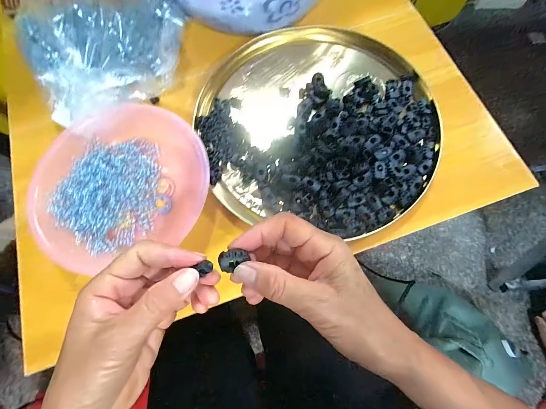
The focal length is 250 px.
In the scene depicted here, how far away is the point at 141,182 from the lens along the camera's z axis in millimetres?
297

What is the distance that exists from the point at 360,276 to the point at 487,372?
0.508 meters

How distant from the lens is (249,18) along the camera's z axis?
12.47 inches

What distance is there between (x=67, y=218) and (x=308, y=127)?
0.958ft

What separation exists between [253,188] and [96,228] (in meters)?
0.179

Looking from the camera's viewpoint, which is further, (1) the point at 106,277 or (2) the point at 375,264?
(2) the point at 375,264

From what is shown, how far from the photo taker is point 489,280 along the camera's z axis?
2.348ft

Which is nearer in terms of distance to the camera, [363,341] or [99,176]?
[363,341]

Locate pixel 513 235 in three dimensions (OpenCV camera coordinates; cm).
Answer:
(70.3, 9.2, 73.7)

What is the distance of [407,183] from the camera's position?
0.289 m

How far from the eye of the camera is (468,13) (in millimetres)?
1022

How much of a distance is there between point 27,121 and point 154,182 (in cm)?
22.3

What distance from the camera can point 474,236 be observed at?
758 millimetres

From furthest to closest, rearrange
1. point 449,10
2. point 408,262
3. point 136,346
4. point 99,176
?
point 449,10 → point 408,262 → point 99,176 → point 136,346

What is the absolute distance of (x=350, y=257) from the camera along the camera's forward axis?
0.175m

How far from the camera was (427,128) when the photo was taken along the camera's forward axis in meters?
0.308

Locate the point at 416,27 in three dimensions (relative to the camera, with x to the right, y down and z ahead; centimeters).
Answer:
(20.6, -25.5, 36.1)

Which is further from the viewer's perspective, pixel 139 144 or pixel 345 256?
pixel 139 144

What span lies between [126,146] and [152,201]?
0.261 feet

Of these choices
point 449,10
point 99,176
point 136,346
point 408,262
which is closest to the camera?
point 136,346

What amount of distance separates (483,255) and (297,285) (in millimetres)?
842

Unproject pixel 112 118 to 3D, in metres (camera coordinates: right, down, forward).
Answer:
(-0.203, -0.109, 0.318)

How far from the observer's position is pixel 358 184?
280mm
